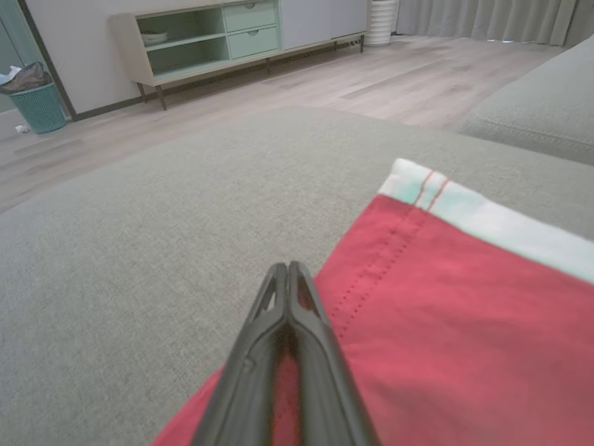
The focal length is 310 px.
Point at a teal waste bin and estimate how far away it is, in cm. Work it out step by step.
Position in the image: (37, 103)
Edge pixels: (31, 89), (44, 132)
Span in the image = sqrt((44 - 31)**2 + (132 - 89)**2) = 45 px
Real span ~ 23.4 cm
Distance from the camera = focal length * real span / span in the image = 310 * 23.4 / 45 = 161.2 cm
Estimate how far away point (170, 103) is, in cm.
200.8
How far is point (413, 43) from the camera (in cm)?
295.5
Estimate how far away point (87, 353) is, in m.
0.16
